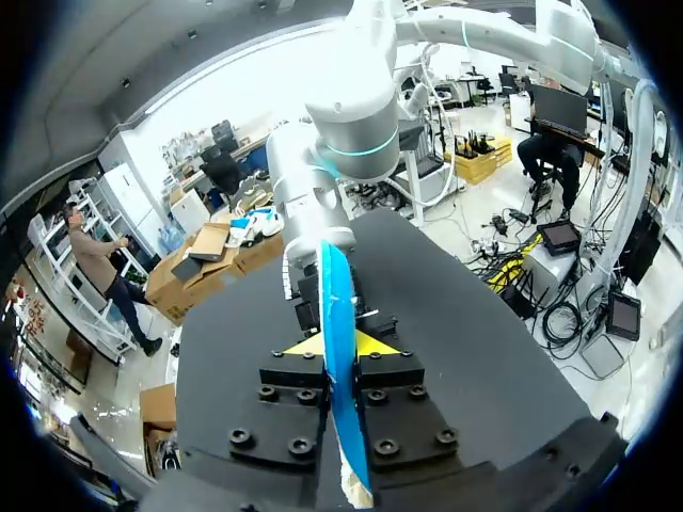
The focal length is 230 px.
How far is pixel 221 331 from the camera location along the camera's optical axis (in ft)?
1.483

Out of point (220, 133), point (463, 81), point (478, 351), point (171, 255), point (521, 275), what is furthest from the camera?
point (463, 81)

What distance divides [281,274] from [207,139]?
14.396 feet

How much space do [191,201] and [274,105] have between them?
2321 millimetres

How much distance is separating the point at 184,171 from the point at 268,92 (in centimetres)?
229.0

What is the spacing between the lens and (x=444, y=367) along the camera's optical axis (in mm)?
264

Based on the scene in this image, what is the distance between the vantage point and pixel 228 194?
10.202 feet

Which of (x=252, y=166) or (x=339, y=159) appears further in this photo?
(x=252, y=166)

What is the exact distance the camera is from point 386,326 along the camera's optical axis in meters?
0.261

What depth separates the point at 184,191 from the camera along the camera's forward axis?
3335 mm

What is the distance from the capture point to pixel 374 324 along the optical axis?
0.863 feet

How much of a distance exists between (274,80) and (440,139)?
3.232 metres

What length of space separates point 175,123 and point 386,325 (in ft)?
16.331

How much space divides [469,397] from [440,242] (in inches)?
54.31

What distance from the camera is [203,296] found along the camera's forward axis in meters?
1.186

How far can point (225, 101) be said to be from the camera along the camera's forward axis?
312.4 centimetres

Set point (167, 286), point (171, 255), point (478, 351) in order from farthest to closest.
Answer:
1. point (171, 255)
2. point (167, 286)
3. point (478, 351)

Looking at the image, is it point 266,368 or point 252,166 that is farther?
point 252,166

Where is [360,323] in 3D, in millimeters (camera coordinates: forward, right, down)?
(267, 20, 91)

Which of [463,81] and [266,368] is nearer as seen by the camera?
[266,368]

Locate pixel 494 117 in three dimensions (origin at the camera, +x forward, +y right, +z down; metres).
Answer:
(3.289, 3.124, -2.745)

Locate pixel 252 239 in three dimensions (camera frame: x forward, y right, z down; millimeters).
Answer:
(1186, -509, -60)

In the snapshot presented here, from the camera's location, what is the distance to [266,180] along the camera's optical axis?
134.9 centimetres
